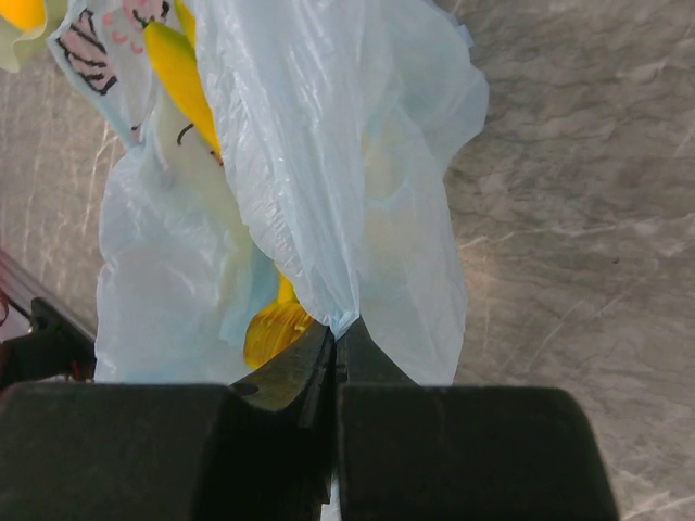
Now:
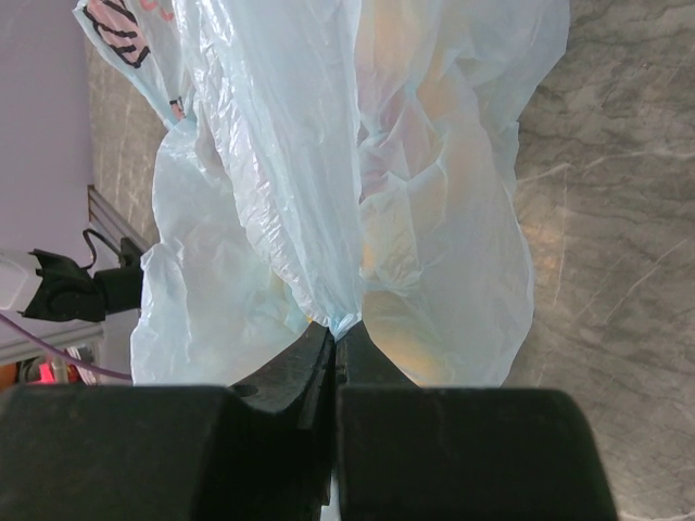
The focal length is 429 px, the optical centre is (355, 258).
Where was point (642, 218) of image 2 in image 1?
[547, 283]
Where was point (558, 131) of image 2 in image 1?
[475, 209]
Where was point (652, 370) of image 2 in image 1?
hidden
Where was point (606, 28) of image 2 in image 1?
[506, 128]
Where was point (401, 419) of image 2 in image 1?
on the gripper
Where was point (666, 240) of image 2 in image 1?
[567, 301]
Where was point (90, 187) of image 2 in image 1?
out of view
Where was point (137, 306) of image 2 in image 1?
[56, 373]
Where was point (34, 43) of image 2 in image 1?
out of view
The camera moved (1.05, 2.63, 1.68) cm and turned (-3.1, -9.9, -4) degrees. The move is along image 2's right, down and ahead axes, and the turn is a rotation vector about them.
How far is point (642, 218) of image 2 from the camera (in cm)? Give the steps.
Same point in image 1: (547, 283)
Lens distortion: small
Corrected for the turn = (547, 283) rotated by (3.1, 9.9, 4) degrees = (642, 278)
Shift in y = 278 − 218 = 60 px
Pixels from centre = 278 − 258 = 20 px
Depth = (focal length × move down − pixels from centre × move ahead) ÷ shift = (429 × 2.63 − 20 × 1.68) ÷ 60 = (1128.27 − 33.6) ÷ 60 = 1094.67 ÷ 60 = 18.2 cm
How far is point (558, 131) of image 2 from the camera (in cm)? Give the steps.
Same point in image 1: (475, 209)
Lens distortion: small
Corrected for the turn = (475, 209) rotated by (3.1, 9.9, 4) degrees = (565, 193)
Shift in y = 193 − 131 = 62 px
Pixels from centre = 193 − 258 = -65 px
Depth = (focal length × move down − pixels from centre × move ahead) ÷ shift = (429 × 2.63 − (-65) × 1.68) ÷ 62 = (1128.27 − (-109.2)) ÷ 62 = 1237.47 ÷ 62 = 20.0 cm
